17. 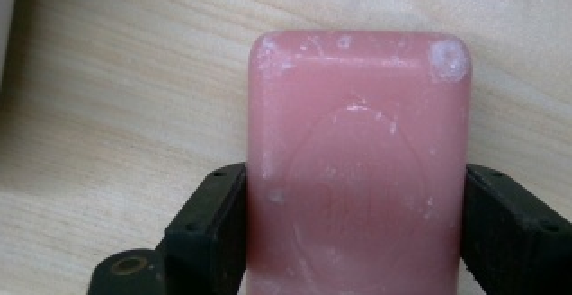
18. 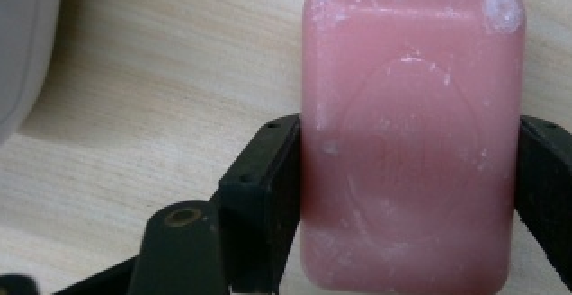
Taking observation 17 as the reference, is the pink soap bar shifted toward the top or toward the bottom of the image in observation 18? toward the top
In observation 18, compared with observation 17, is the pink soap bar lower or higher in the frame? higher
